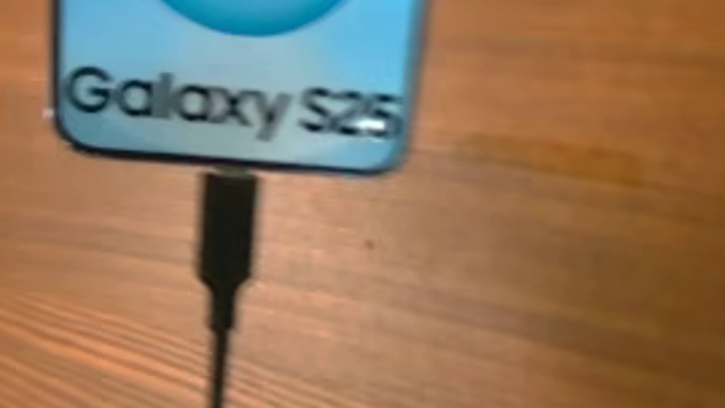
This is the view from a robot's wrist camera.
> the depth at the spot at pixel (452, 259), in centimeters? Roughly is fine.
40 cm
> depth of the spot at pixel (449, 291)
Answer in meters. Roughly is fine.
0.40 m
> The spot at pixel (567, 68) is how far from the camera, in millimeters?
403 mm
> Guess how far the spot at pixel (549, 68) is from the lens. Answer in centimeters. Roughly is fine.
41 cm
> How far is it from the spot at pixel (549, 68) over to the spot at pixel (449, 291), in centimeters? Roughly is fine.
11 cm
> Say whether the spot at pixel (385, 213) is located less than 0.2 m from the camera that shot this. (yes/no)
No
